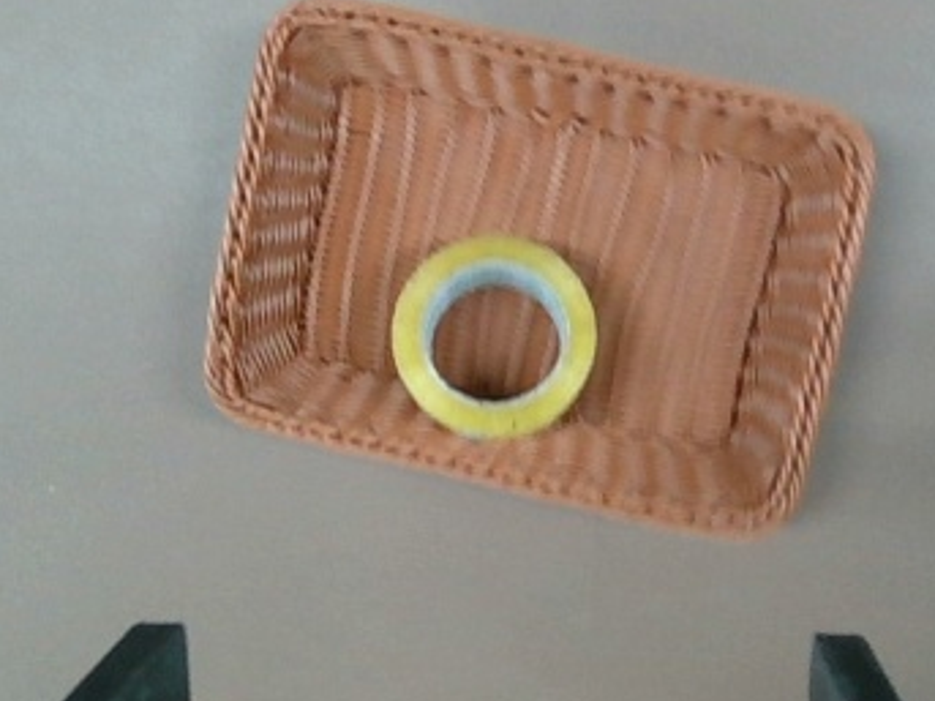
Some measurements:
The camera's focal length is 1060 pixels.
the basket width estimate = 309 millimetres.
